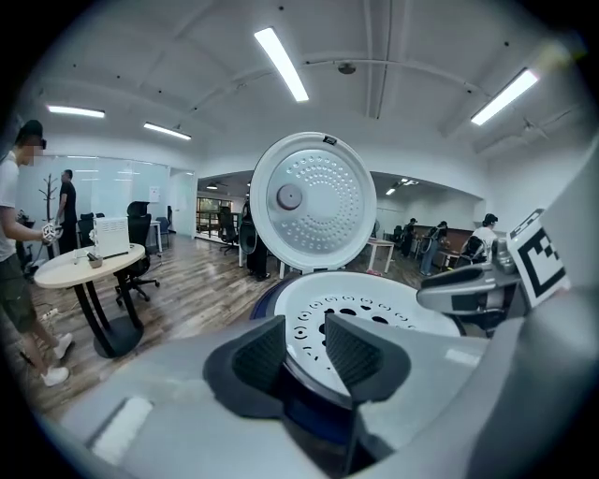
Give the depth of the spot at pixel (177, 268) relative to the camera. Roughly is fine. The spot at pixel (177, 268) is at a depth of 2.1 m.
Is the spot at pixel (192, 196) or the spot at pixel (372, 146) the nearer one? Comparing the spot at pixel (192, 196) with the spot at pixel (372, 146), the nearer to the camera is the spot at pixel (372, 146).
Give the depth of the spot at pixel (400, 154) relative to the camera. Roughly is fine. The depth of the spot at pixel (400, 154) is 2.2 m.
How much extra depth does the spot at pixel (215, 168) have over the spot at pixel (357, 230)? Roughly is fine. With the spot at pixel (357, 230) set to zero depth, the spot at pixel (215, 168) sits at 3.3 m.
From this vantage point, how far off is the spot at pixel (328, 121)? Roughly is fine. Looking through the camera, the spot at pixel (328, 121) is about 2.4 m away.
